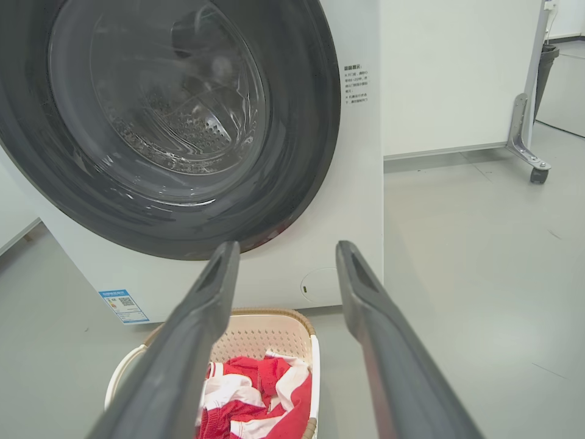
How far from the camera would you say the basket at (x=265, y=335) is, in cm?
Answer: about 50.4cm
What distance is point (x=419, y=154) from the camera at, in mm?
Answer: about 1067mm
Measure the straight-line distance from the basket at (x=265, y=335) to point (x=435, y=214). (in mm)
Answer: about 618mm
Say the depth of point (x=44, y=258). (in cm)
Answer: about 113.7cm
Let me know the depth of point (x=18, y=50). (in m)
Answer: about 0.379m
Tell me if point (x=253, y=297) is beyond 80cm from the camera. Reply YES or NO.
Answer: NO
